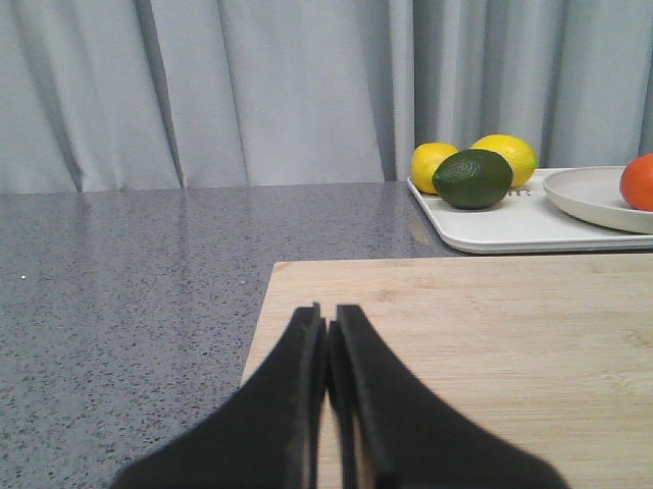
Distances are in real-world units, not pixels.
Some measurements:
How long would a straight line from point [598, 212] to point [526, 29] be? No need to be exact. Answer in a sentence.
The Euclidean distance from point [598, 212] to point [526, 29] measures 319 mm.

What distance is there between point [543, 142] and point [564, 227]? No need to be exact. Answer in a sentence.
Point [543, 142] and point [564, 227] are 285 mm apart.

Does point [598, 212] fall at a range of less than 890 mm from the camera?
yes

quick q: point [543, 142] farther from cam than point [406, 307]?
yes

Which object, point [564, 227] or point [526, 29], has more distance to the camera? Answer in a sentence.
In this photo, of point [564, 227] and point [526, 29], the more distant one is point [526, 29].

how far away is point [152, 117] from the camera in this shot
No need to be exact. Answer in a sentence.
Point [152, 117] has a depth from the camera of 659 mm.

